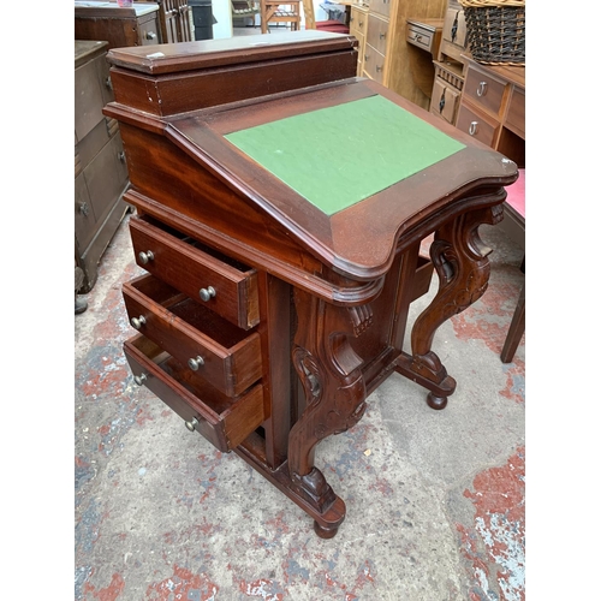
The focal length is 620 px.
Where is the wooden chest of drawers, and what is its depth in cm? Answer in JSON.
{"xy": [94, 161], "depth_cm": 206.9}
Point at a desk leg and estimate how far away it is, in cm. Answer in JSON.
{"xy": [325, 397], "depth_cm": 105.5}
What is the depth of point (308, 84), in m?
1.160
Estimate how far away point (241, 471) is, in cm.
138.4
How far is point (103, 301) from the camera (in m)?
1.957
